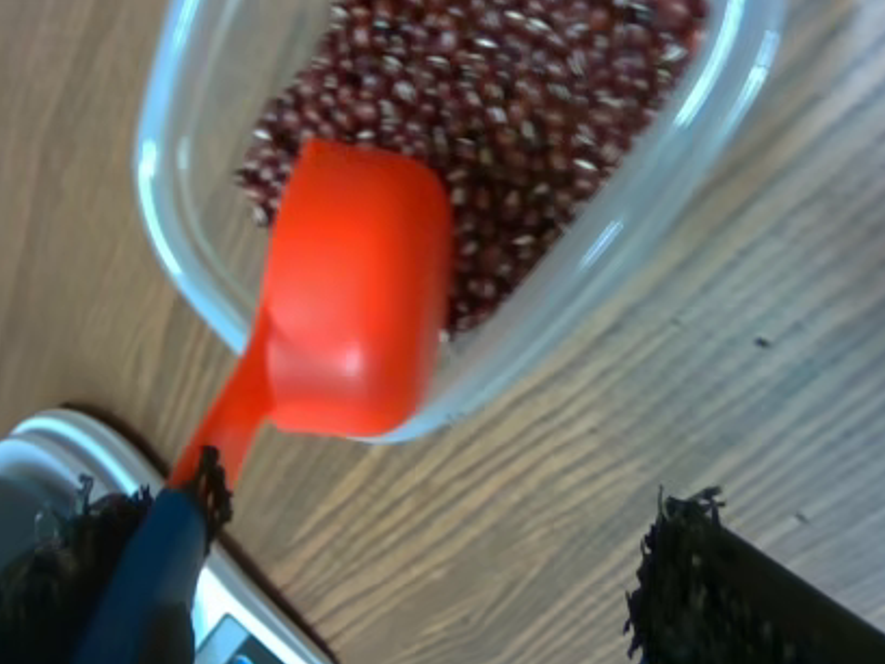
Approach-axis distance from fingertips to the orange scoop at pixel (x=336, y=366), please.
About 2.3 inches.

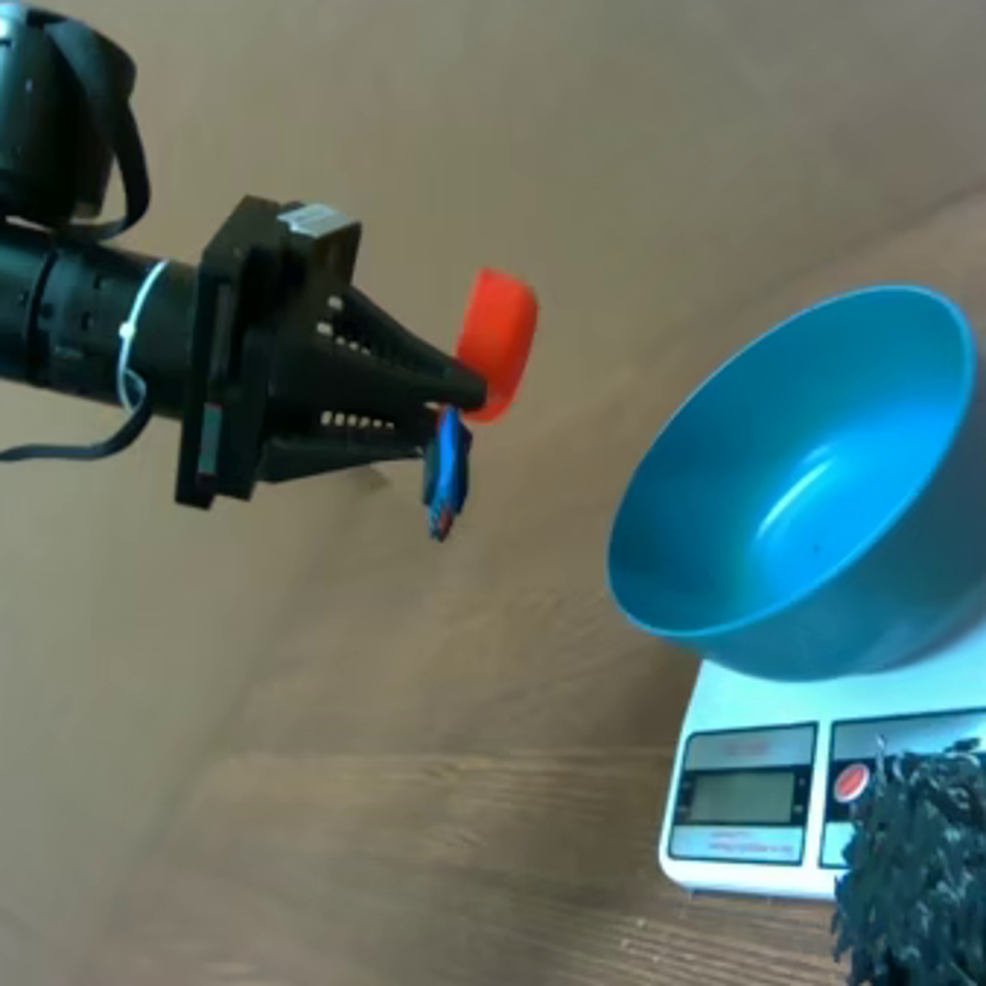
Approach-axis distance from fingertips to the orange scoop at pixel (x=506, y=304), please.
About 11.4 inches.

